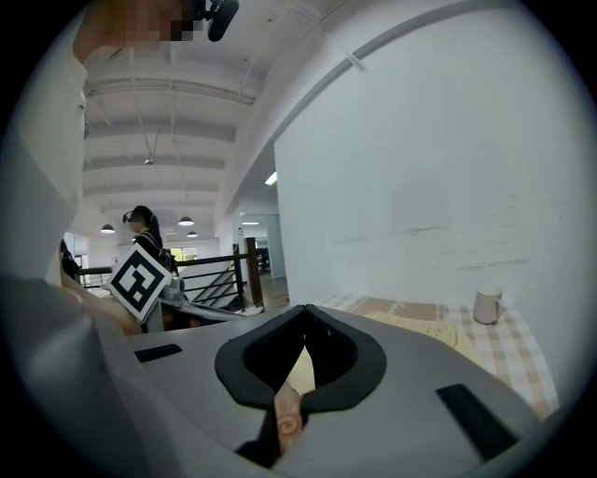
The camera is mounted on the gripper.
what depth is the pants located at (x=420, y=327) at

29.8 cm

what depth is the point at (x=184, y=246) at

430.7 cm

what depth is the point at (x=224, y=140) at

261.0 cm

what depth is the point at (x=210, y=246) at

475.5 cm

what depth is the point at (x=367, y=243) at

61.3 cm

